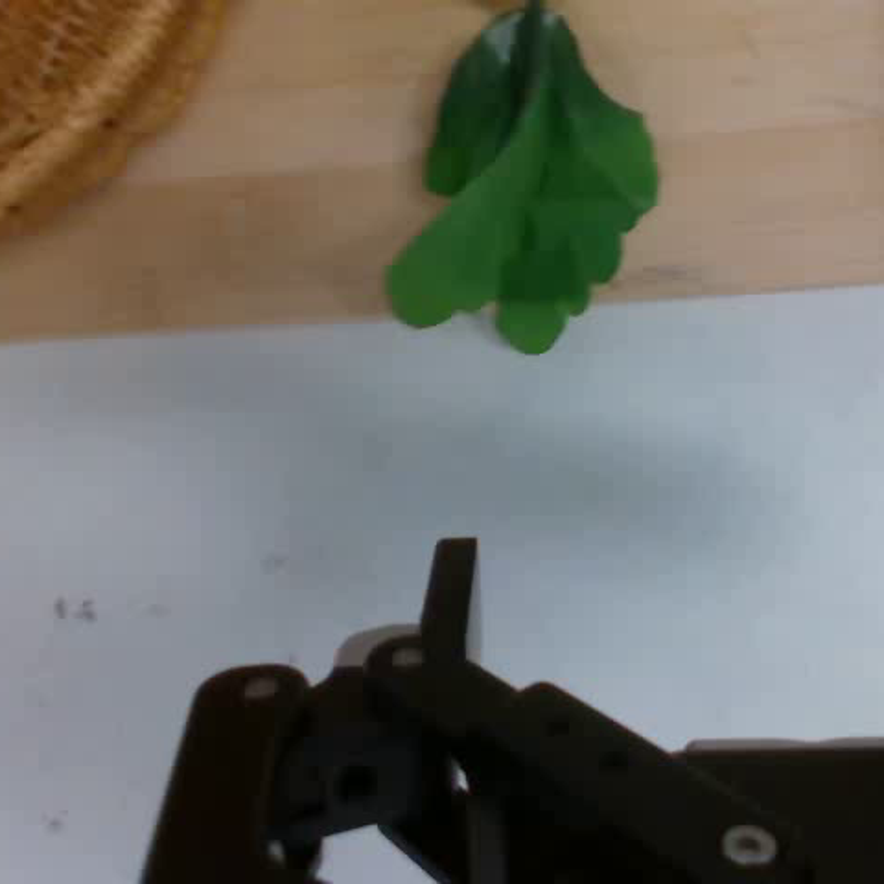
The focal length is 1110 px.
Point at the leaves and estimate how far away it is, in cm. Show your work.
Position in the image: (529, 194)
Opposite edges: (495, 324), (579, 48)
Apparent size = sqrt((579 - 495)^2 + (324 - 48)^2) = 288 px
True size: about 8.1 cm
Distance = focal length * true size / apparent size = 1110 * 8.1 / 288 = 31.2 cm
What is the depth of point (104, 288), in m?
0.348
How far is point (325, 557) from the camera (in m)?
0.342
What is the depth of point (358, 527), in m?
0.340
